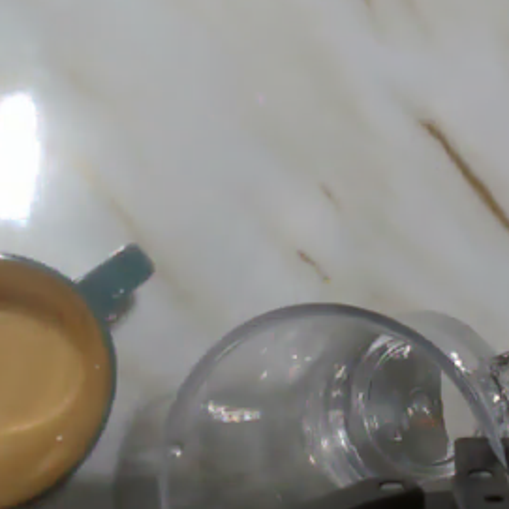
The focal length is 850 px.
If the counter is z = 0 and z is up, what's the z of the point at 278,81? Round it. about 0 inches
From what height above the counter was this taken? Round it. about 15 inches
